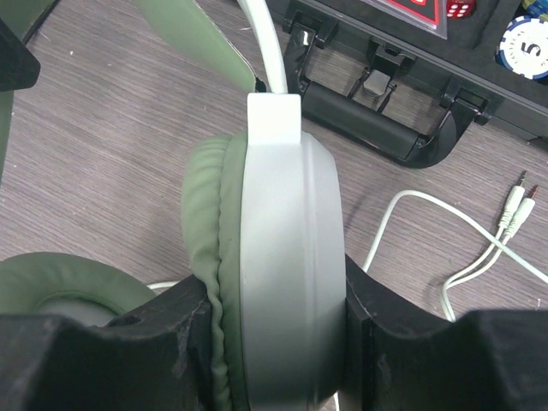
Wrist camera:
- Guess how far the spot at x=139, y=23 is from the lens. (in centimeters) A rough figure will do. Just the number.
= 32
- Please determine whether the spot at x=354, y=370 is closer to the camera than the spot at x=128, y=131. Yes or no?
= yes
- Depth reading at the spot at x=26, y=99, in centimeters? A rough figure will do. Just the number.
= 33
- Which has more distance from the camera: the spot at x=546, y=115 or the spot at x=306, y=145?
= spot at x=546, y=115
- I want to know how far the spot at x=354, y=370 is from the spot at x=26, y=99. (in centimeters) A rough figure will do. Just the number.
= 36
- Estimate the distance that separates the spot at x=128, y=131 and the spot at x=546, y=115. (in centimeters) A rough figure will do. Just the number.
= 31
